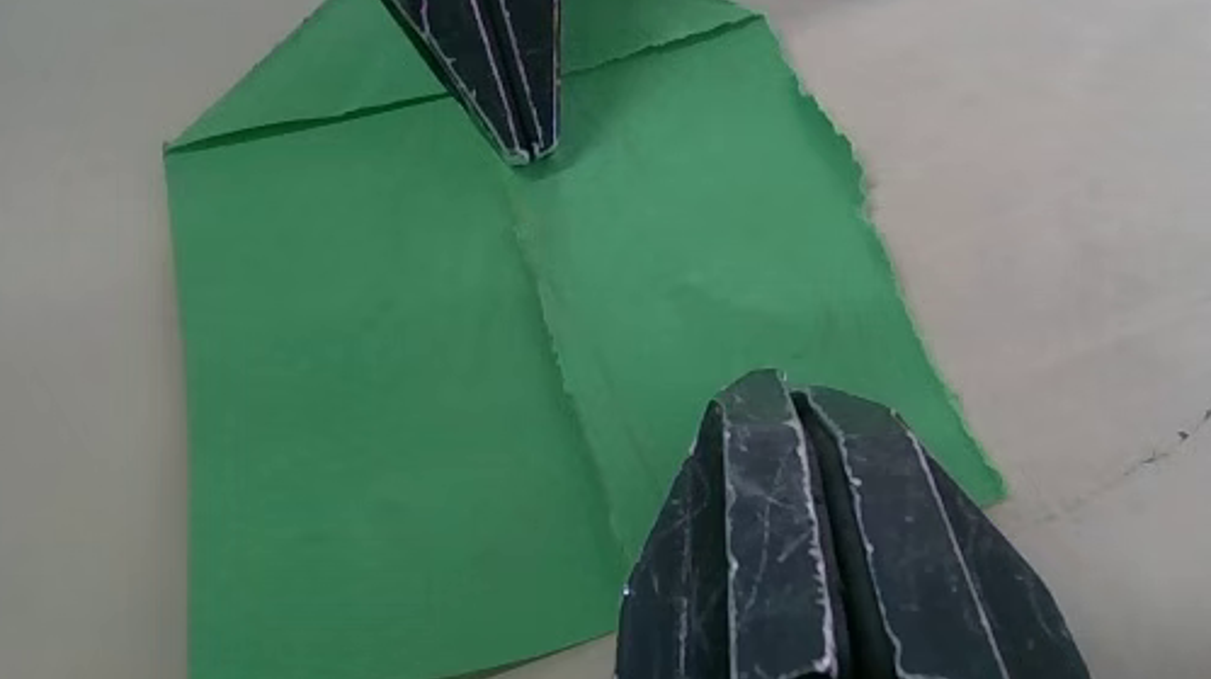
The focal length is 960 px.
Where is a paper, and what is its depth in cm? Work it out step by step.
Location: (457, 355)
Edge pixels: (183, 329), (818, 111)
Apparent span = √((818 − 183)² + (329 − 111)²) = 671 px
Actual span ≈ 8.5 cm
Distance from the camera = focal length × actual span ÷ apparent span = 960 × 8.5 ÷ 671 = 12.2 cm
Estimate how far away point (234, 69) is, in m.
0.138
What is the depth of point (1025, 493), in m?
0.101
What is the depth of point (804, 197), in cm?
12.2
